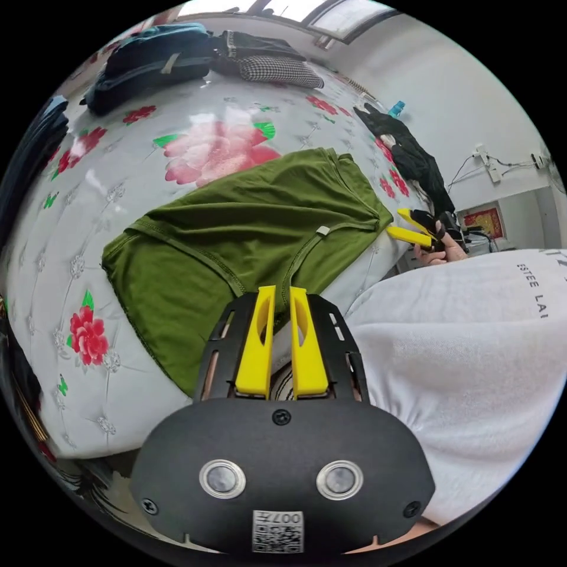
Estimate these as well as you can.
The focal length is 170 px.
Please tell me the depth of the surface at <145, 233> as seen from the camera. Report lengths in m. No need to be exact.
0.16 m.

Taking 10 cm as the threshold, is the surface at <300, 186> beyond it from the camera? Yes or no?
Yes.

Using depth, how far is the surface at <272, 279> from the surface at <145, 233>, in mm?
177 mm.

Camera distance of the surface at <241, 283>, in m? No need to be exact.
0.20 m.

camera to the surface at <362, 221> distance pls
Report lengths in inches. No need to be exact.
12 in.

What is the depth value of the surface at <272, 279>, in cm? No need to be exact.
22 cm.

